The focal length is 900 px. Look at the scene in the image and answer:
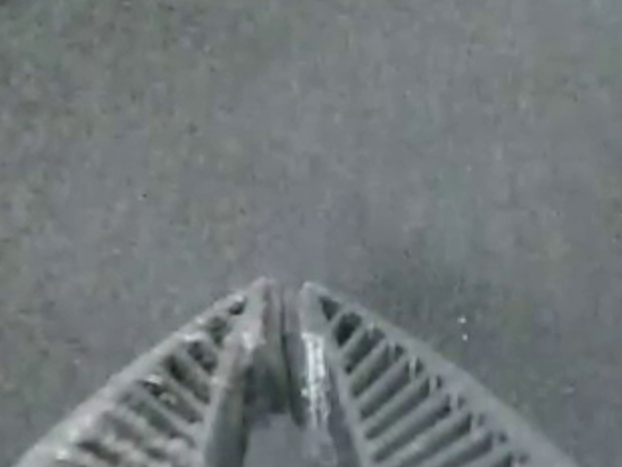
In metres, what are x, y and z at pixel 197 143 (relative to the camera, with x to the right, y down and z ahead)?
(-0.022, -0.018, 0.180)

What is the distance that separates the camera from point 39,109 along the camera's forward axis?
0.178m

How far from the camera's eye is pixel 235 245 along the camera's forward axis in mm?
175

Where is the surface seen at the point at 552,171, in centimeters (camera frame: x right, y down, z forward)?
(5.1, -1.3, 18.8)

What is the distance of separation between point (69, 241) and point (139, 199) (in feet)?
0.048

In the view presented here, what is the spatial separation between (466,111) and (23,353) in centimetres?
9.9

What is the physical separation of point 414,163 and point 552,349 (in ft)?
0.154

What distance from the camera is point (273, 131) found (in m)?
0.183

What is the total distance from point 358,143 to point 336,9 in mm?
31

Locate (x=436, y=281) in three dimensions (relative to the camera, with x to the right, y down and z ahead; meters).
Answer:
(0.025, 0.010, 0.178)

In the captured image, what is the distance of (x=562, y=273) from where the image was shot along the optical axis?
0.182 metres

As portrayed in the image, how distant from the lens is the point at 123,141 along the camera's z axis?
0.179m

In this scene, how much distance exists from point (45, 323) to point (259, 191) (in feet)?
0.151

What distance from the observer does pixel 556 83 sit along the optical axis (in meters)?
0.195

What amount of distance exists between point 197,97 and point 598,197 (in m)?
0.086

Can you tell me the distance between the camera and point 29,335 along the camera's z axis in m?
0.166

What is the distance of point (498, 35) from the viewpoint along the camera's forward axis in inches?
7.73

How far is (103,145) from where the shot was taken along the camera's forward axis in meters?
0.178
